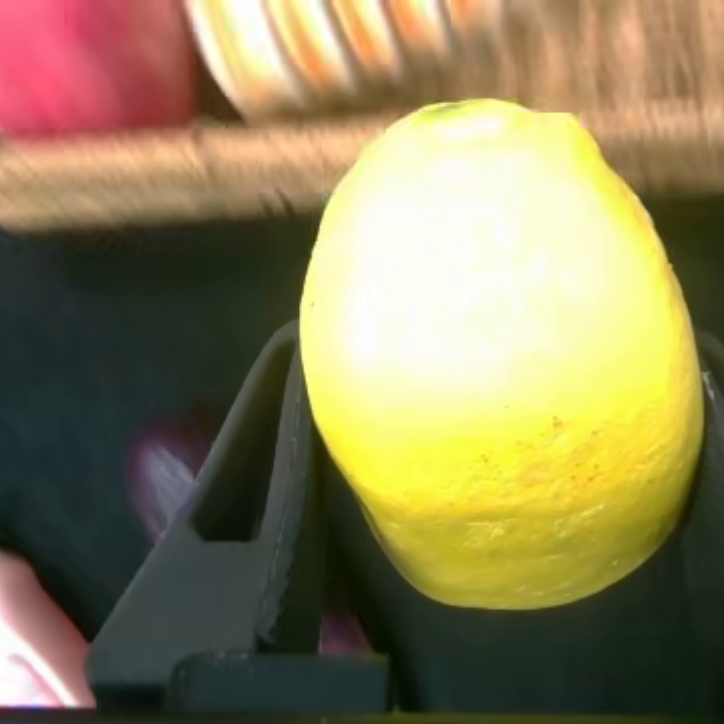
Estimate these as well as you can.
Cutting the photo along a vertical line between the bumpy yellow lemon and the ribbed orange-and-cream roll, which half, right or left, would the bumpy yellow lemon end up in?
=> right
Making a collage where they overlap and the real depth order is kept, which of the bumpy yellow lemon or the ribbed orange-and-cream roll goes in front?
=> the bumpy yellow lemon
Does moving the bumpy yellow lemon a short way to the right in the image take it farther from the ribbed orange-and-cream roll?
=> yes
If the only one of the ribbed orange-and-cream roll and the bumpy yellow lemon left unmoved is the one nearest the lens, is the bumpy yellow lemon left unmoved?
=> yes
